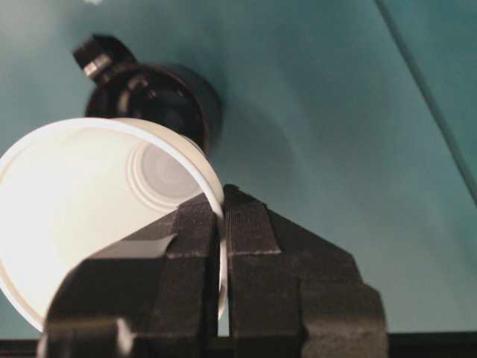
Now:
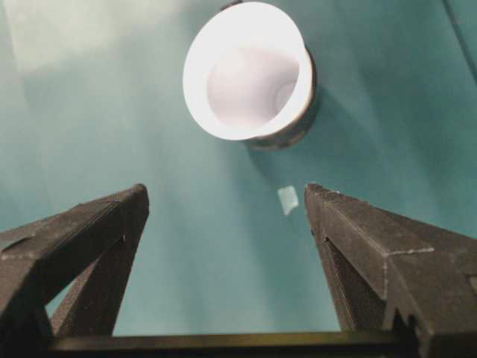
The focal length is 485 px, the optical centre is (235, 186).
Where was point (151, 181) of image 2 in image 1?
hidden
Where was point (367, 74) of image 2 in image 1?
[291, 78]
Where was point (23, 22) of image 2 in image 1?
out of view
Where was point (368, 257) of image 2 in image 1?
on the gripper
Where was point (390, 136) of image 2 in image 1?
[327, 142]
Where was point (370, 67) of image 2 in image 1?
[294, 68]
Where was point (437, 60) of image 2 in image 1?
[366, 50]
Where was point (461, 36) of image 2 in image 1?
[389, 18]
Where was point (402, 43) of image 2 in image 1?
[324, 35]
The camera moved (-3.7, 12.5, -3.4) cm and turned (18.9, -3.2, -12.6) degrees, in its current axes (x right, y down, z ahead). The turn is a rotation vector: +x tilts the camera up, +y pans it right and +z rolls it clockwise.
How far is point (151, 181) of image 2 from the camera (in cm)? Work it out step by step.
In image 1: hidden, so can't triangulate
Depth by eye ~ 37.4 cm
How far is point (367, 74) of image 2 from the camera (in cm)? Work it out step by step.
In image 1: (291, 78)
Lens distortion: small
Corrected for the turn = (291, 78) rotated by (-18.9, 3.2, 12.6) degrees = (322, 256)
Shift in y = 256 - 74 = 182 px
Pixels from centre = 256 - 186 = 70 px
Depth = (focal length * move down - pixels from centre * move ahead) / shift = (485 * 12.5 - 70 * (-3.4)) / 182 = (6062.5 - (-238)) / 182 = 6300.5 / 182 = 34.6 cm
